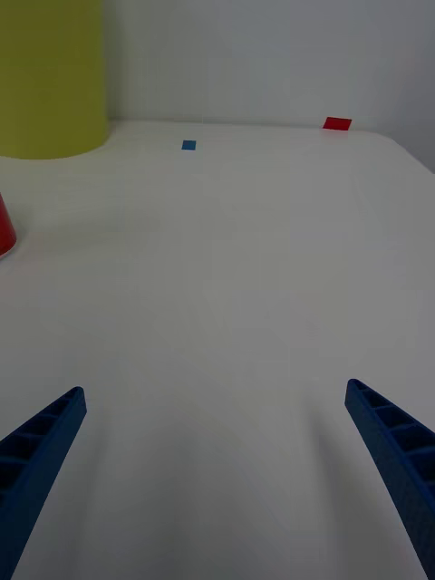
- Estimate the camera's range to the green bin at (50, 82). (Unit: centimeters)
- 38.5 centimeters
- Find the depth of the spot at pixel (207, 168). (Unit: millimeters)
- 443 millimeters
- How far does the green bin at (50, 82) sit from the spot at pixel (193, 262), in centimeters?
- 27.8 centimeters
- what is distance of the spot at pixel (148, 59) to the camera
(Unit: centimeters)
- 51.7 centimeters
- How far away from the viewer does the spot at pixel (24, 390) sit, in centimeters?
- 19.6 centimeters
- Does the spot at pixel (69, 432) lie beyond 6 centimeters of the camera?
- yes
